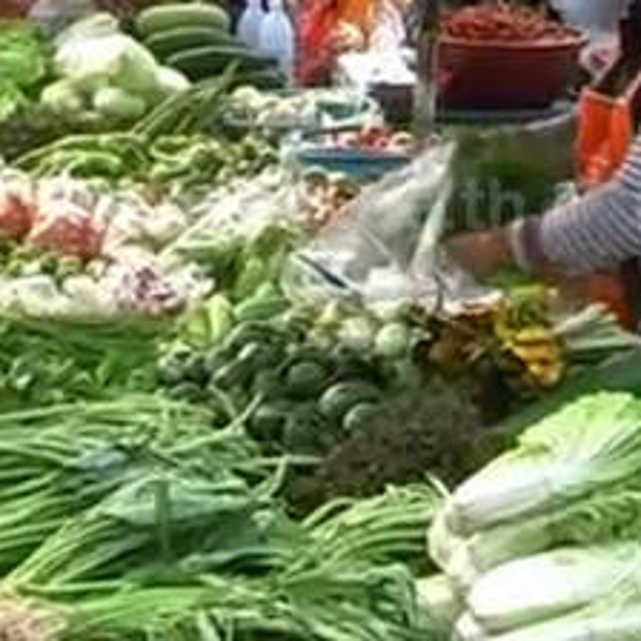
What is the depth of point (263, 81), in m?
7.041
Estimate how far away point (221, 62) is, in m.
7.047
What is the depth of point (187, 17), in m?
7.262
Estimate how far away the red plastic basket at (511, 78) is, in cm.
643.0
